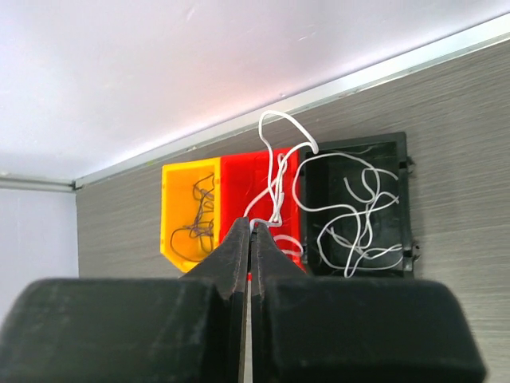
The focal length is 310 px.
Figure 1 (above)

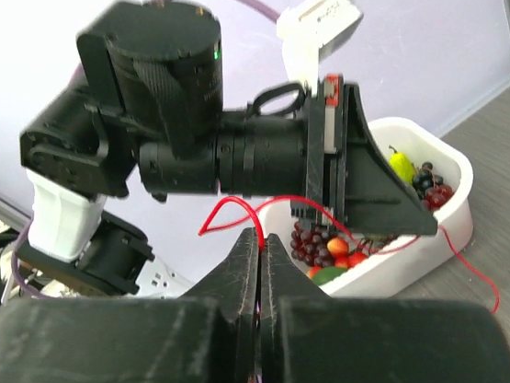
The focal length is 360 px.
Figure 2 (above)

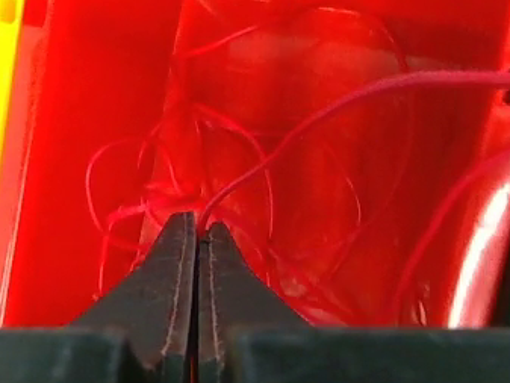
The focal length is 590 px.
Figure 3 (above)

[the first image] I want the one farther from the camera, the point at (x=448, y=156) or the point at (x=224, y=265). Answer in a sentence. Of the point at (x=448, y=156) and the point at (x=224, y=265), the camera is farther from the point at (x=448, y=156).
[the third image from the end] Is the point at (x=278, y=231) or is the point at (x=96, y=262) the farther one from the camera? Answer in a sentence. As for the point at (x=278, y=231) and the point at (x=96, y=262), the farther away is the point at (x=96, y=262).
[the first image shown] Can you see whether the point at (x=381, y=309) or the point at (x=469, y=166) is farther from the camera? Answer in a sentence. Of the point at (x=381, y=309) and the point at (x=469, y=166), the camera is farther from the point at (x=469, y=166).
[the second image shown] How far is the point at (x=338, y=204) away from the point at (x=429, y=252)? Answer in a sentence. In the real scene, the point at (x=338, y=204) and the point at (x=429, y=252) are separated by 382 millimetres, point to point.
